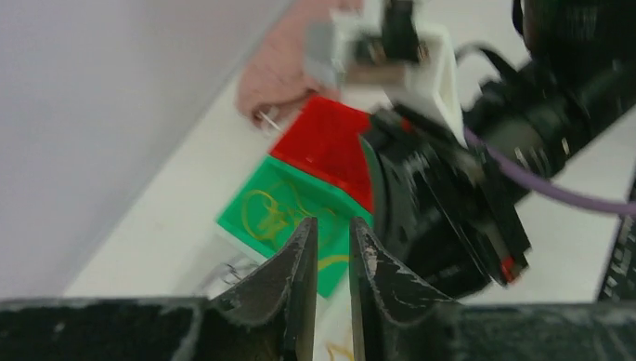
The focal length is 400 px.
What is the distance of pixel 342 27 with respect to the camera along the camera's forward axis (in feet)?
0.47

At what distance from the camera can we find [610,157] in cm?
49.4

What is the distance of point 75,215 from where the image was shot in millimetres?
693

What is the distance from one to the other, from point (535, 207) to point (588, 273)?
0.10 meters

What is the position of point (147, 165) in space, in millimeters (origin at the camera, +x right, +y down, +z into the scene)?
(-319, -29, 766)

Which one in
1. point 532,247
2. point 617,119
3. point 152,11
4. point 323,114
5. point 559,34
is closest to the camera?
point 559,34

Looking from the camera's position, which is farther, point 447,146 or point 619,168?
point 619,168

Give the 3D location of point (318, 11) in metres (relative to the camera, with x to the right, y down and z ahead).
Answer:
(0.001, -0.322, 0.758)

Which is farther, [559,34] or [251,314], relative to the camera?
[559,34]

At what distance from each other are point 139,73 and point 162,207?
0.23 metres

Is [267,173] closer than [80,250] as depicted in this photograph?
Yes

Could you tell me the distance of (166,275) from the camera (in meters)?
0.64

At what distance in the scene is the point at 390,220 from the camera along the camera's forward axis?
209mm

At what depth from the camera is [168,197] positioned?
2.357 ft

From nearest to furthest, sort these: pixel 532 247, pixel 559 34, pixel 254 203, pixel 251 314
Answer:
pixel 251 314, pixel 559 34, pixel 532 247, pixel 254 203

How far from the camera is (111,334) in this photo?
33mm

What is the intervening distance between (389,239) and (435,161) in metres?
0.06

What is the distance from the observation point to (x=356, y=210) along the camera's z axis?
515 millimetres

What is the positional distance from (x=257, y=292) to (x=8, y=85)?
65.1cm

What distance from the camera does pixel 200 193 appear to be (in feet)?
2.29

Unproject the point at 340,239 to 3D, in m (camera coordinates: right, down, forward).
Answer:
(0.032, 0.082, 0.561)

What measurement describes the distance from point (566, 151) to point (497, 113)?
0.126 ft

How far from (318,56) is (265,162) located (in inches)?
16.51
